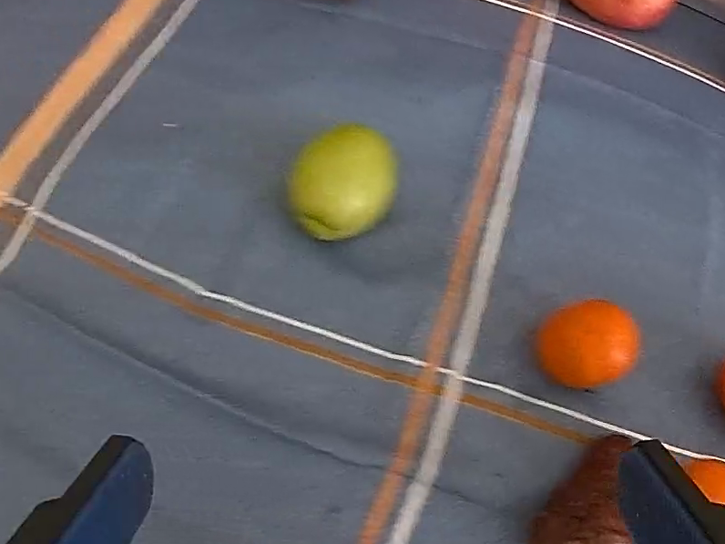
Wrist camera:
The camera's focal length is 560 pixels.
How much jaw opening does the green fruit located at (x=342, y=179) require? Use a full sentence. A grasp on the green fruit located at (x=342, y=179) requires a jaw opening of about 0.042 m.
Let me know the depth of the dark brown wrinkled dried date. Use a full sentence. From the look of it, the dark brown wrinkled dried date is 0.160 m from the camera.
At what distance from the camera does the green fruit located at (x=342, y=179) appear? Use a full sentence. The z-distance from the camera to the green fruit located at (x=342, y=179) is 0.205 m.
